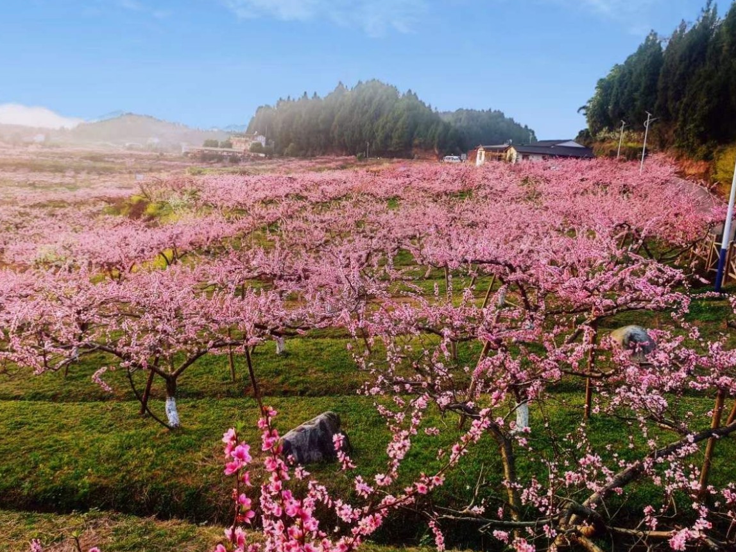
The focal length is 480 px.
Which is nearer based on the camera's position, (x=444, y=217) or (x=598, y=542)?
(x=598, y=542)

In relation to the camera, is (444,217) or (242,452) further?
(444,217)

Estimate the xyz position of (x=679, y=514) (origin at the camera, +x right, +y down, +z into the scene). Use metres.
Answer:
(5.78, 4.42, 9.00)

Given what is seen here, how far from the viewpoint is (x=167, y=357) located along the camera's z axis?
11195 mm

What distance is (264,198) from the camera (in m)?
35.7

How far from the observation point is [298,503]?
9.19 ft

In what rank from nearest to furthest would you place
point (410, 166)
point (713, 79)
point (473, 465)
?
1. point (473, 465)
2. point (713, 79)
3. point (410, 166)

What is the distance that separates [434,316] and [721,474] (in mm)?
6584

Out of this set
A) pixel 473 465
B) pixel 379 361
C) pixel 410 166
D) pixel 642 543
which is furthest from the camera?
pixel 410 166

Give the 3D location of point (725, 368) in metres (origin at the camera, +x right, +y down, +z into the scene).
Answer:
(5.61, 1.46, 7.73)

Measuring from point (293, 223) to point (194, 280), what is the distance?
11495 mm

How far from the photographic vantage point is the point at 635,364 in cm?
877

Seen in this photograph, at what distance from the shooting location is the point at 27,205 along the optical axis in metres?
36.7

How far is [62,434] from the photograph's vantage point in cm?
1177

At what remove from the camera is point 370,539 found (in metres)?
8.93

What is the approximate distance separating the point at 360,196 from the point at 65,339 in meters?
28.0

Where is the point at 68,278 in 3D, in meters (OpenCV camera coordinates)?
(-10.43, 0.07, 16.37)

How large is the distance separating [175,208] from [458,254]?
28.1 meters

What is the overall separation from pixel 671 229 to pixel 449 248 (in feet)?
41.3

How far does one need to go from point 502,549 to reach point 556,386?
5916 millimetres

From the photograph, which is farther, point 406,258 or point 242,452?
point 406,258

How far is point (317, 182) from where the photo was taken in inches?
1686

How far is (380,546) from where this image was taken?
8.56 meters
